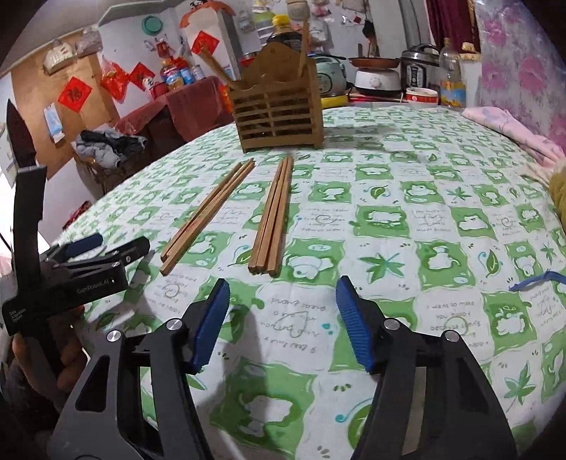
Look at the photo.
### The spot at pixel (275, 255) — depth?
15.1 cm.

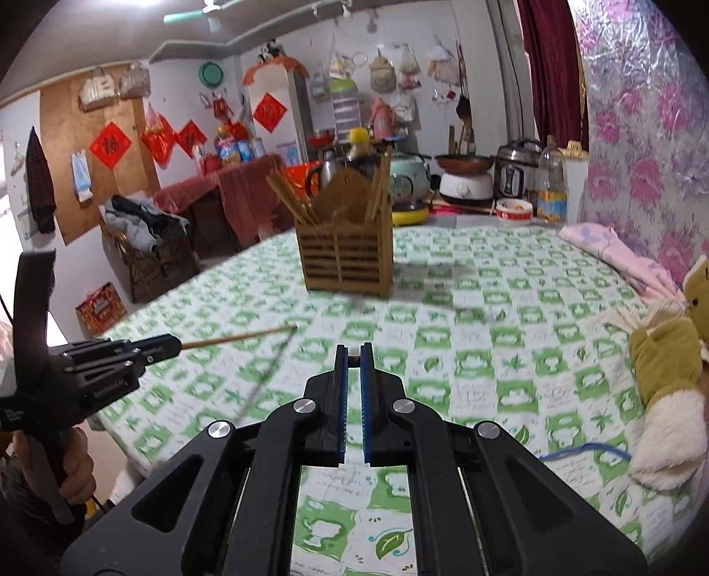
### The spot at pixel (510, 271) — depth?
44.4 cm.

